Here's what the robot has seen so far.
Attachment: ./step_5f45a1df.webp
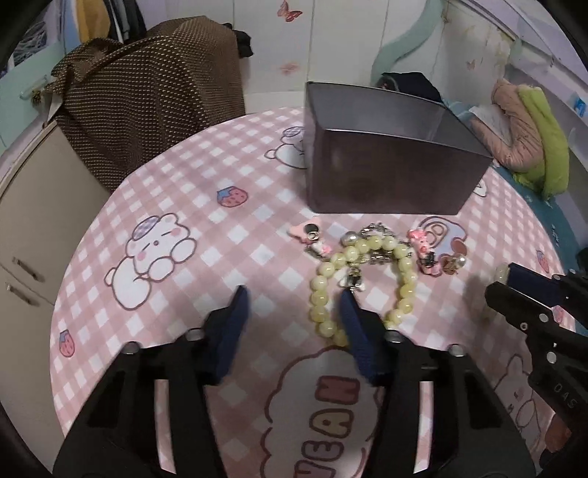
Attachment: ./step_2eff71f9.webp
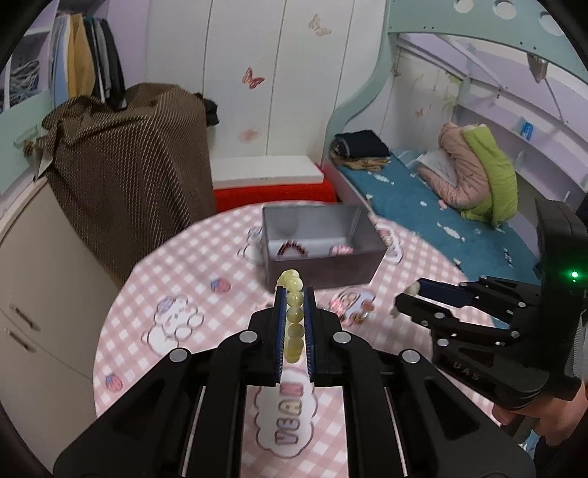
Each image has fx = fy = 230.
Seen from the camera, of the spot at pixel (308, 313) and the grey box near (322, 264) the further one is the grey box near (322, 264).
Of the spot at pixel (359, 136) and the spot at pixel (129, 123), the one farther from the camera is the spot at pixel (359, 136).
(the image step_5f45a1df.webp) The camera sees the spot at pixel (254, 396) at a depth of 9 cm.
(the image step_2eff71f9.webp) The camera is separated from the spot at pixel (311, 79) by 109 cm.
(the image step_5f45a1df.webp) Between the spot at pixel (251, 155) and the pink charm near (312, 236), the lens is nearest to the pink charm near (312, 236).
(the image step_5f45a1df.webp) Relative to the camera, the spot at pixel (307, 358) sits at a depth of 11 cm.
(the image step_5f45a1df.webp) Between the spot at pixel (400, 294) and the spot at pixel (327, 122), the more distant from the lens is the spot at pixel (327, 122).
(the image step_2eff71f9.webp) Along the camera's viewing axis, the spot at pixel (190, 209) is 65 cm out.
